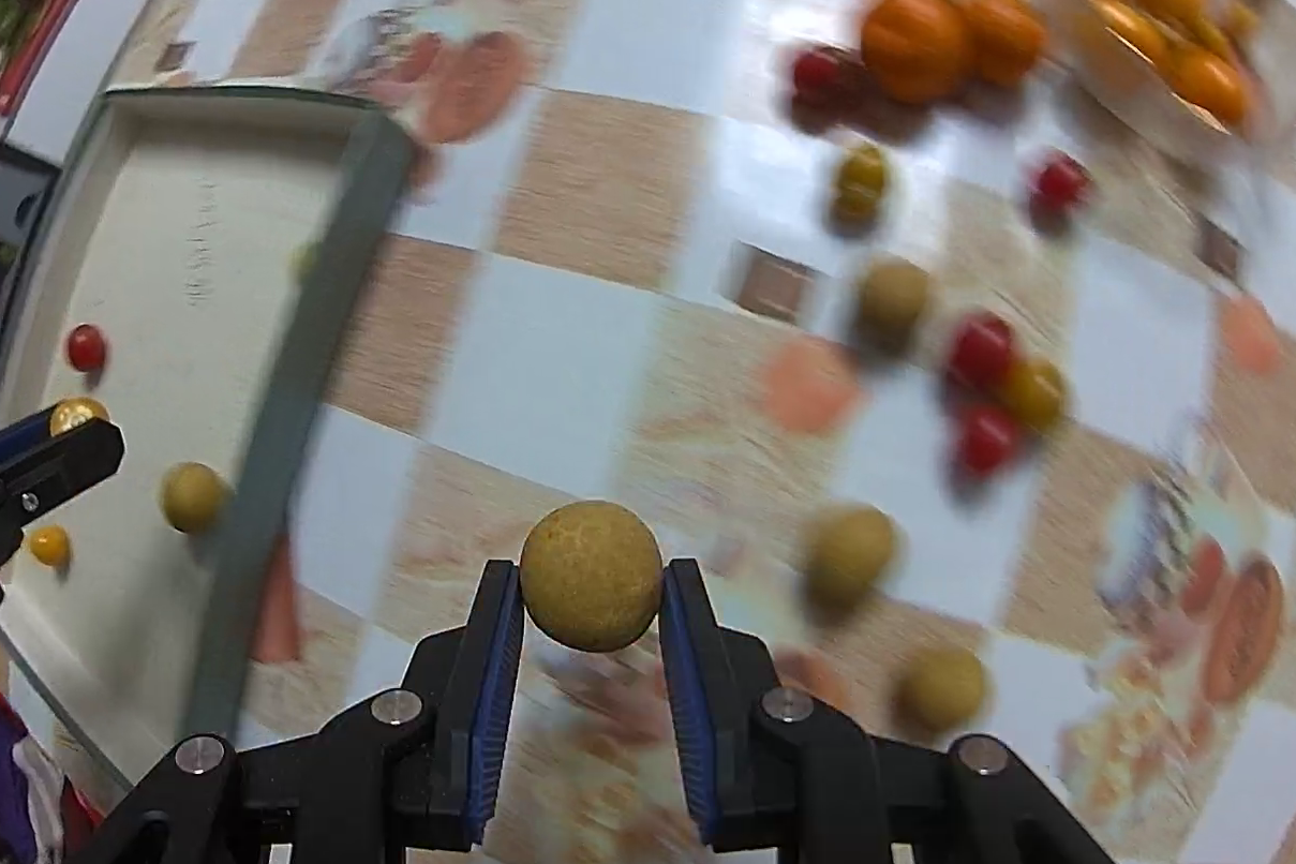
camera to the tan longan distance pls
=> 10.7 centimeters.
Does the tan longan stretch wider than 4 centimeters?
=> Nope.
